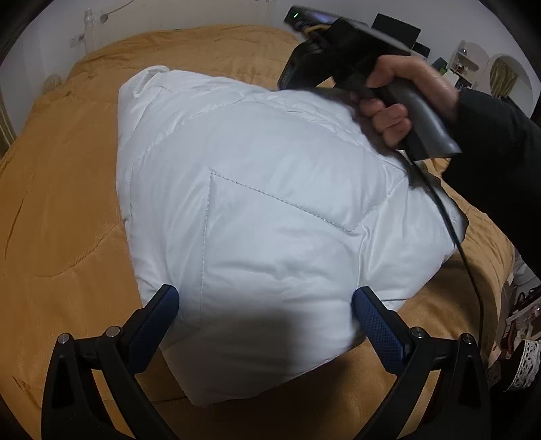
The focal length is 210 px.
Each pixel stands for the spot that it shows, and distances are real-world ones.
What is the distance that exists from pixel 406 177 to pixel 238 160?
0.14m

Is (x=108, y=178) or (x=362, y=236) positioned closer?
(x=362, y=236)

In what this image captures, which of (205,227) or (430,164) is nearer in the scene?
(205,227)

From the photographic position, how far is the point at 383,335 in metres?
0.07

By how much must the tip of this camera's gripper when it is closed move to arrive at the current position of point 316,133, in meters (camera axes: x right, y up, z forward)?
(0.036, 0.104, 0.008)

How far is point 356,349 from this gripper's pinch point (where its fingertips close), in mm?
116

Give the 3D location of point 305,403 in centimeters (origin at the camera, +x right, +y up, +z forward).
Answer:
(3.1, -14.2, 12.3)

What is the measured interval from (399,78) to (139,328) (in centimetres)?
21.9

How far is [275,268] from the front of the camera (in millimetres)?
100

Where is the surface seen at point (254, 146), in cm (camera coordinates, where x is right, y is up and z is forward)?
(-0.8, 5.0, 12.1)

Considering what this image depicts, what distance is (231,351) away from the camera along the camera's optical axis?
0.09 metres

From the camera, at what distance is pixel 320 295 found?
10.1 cm

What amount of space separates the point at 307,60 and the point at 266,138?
0.10 meters

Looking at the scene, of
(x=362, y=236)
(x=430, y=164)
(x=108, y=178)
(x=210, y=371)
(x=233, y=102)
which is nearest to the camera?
(x=210, y=371)

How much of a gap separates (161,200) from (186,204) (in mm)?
20

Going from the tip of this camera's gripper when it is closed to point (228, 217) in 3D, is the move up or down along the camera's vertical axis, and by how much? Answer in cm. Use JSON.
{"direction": "up", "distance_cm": 4.0}

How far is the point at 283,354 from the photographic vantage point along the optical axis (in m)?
0.09

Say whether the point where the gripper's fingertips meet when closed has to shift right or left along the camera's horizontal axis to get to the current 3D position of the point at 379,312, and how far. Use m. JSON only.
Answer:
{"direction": "right", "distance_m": 0.051}

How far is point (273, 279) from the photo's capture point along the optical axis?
0.10 meters

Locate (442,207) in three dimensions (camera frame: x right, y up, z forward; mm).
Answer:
(158, 18, 139)

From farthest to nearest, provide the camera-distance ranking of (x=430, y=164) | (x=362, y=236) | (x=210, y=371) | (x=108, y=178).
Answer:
(x=430, y=164) > (x=108, y=178) > (x=362, y=236) > (x=210, y=371)

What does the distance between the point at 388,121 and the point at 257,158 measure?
0.361ft

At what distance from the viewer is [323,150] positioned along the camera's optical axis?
0.13m

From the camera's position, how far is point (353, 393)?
5.00 inches

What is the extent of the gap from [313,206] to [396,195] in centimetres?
8.2

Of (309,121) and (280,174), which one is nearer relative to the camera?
(280,174)

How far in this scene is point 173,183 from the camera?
114 millimetres
